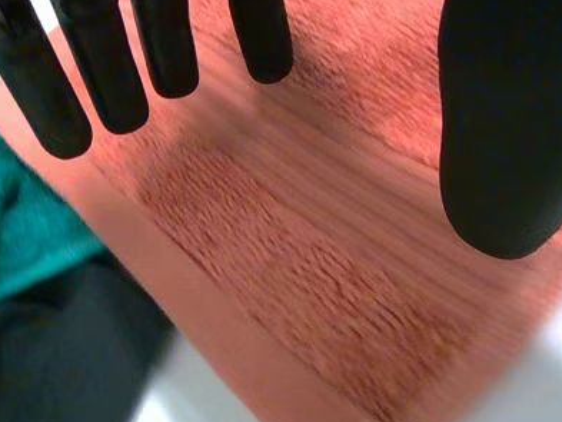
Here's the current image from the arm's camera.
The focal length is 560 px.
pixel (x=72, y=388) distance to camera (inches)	6
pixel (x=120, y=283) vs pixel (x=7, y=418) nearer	pixel (x=7, y=418)
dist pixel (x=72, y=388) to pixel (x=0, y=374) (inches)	1
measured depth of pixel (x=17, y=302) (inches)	7
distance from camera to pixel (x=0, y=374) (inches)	6
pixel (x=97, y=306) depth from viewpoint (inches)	7
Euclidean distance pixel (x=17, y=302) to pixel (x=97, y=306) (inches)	1
